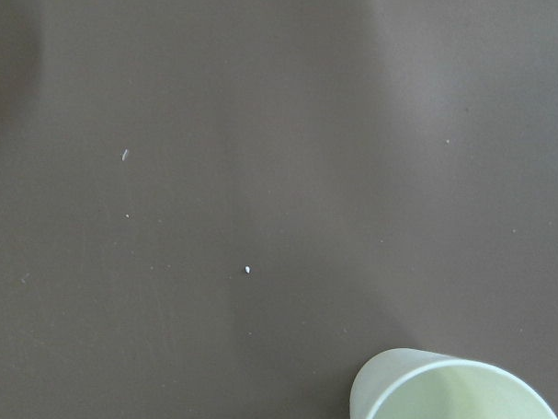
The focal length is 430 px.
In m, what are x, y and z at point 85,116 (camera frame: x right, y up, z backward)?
(-0.118, 0.057, -0.260)

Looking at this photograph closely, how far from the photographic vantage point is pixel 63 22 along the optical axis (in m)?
0.270

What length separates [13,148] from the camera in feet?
0.844

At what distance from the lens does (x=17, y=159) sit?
25.6 cm

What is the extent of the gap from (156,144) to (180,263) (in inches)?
2.89

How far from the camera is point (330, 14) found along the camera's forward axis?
0.268 m

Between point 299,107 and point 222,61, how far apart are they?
2.20 inches

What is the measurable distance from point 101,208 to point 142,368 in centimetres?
9.5

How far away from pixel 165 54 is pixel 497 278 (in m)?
0.237

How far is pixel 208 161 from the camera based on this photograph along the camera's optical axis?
25.5 cm

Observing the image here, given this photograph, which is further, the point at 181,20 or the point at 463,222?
the point at 181,20

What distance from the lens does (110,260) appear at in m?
0.247

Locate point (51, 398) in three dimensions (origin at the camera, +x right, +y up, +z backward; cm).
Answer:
(-12.6, -10.4, -23.5)

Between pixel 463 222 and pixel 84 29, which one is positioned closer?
pixel 463 222

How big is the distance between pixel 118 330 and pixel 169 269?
44mm

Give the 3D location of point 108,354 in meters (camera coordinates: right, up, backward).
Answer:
(-0.095, -0.081, -0.239)

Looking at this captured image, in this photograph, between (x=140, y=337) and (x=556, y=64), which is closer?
(x=140, y=337)

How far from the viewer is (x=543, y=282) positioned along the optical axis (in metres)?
0.242

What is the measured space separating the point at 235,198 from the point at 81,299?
10.5 cm

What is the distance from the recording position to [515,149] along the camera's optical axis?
0.253 meters

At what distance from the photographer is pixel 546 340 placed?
23.7 centimetres
